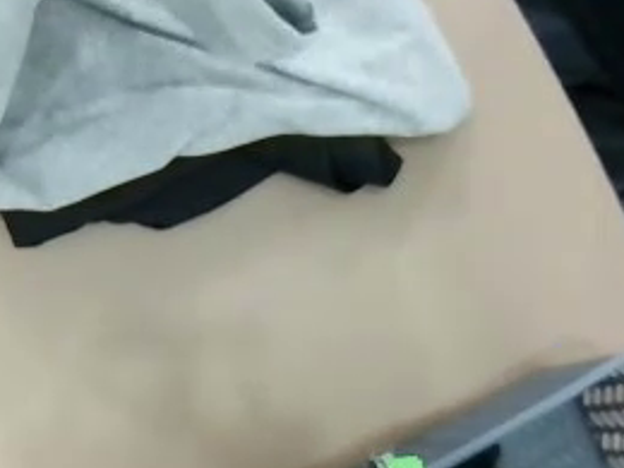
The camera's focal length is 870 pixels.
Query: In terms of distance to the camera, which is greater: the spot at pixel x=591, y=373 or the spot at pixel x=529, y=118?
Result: spot at pixel x=529, y=118
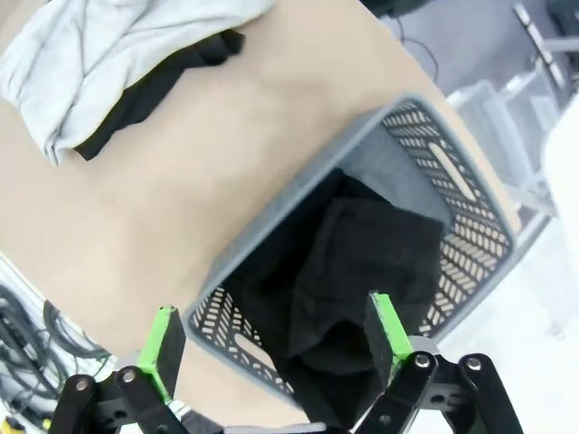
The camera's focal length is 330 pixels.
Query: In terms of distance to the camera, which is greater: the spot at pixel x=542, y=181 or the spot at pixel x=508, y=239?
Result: spot at pixel x=542, y=181
